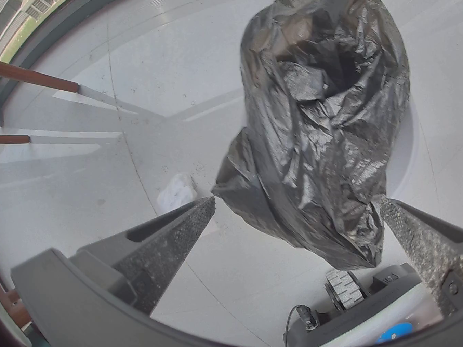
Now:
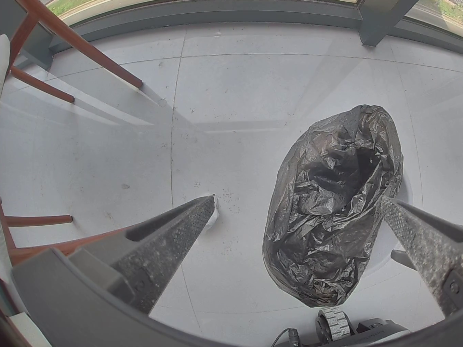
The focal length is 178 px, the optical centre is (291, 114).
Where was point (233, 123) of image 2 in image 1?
[181, 86]
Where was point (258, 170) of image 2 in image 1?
[225, 129]
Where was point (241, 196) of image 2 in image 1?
[216, 164]
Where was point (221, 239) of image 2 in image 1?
[212, 220]
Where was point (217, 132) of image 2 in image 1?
[166, 102]
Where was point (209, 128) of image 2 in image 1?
[156, 102]
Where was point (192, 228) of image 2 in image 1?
on the gripper
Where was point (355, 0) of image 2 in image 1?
out of view
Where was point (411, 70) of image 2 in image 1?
out of view
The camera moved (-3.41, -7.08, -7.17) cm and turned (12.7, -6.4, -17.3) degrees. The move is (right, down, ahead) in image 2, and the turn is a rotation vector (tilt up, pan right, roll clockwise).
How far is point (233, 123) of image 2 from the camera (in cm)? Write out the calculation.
Same point in image 1: (181, 86)
Lens distortion: too large to triangulate
Depth ≈ 47.5 cm
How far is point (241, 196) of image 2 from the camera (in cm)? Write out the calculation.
Same point in image 1: (216, 164)
Lens distortion: too large to triangulate
Depth ≈ 43.1 cm
